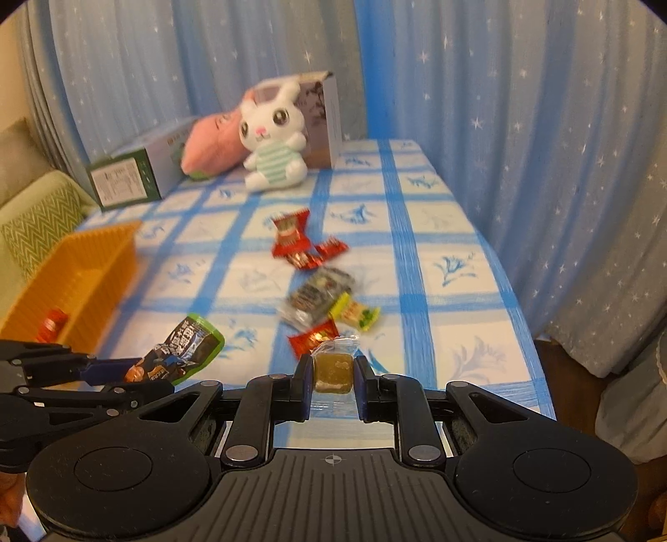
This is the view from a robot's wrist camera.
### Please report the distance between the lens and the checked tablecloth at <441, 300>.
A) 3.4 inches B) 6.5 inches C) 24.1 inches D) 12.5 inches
D)

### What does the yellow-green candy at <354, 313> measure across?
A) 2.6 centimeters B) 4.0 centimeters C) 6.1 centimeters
A)

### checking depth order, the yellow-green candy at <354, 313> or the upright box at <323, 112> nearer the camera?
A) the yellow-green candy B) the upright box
A)

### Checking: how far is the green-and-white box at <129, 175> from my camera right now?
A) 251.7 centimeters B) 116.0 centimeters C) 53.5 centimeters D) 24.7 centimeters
C)

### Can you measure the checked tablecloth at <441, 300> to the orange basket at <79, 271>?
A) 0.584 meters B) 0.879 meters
A)

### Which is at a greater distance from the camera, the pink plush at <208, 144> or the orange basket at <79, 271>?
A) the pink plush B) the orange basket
A)

